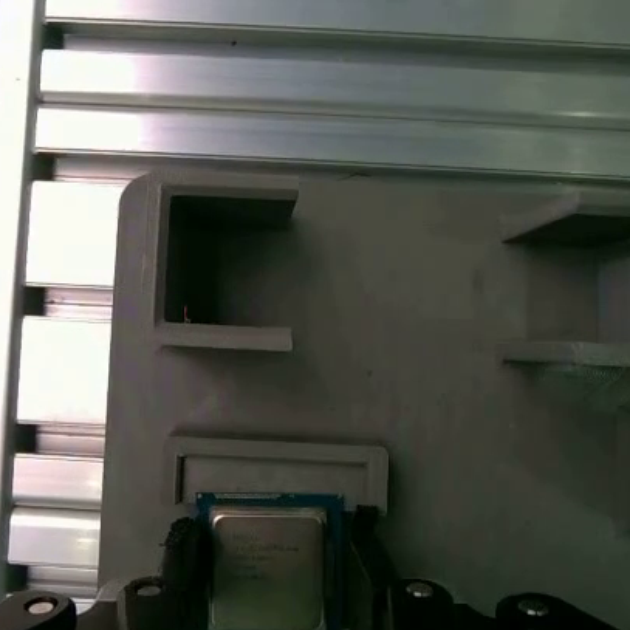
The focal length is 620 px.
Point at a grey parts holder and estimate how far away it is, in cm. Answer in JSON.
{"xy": [627, 285], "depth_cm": 15.9}
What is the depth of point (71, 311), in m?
0.186
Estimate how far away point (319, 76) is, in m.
0.186
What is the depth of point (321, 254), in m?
0.176
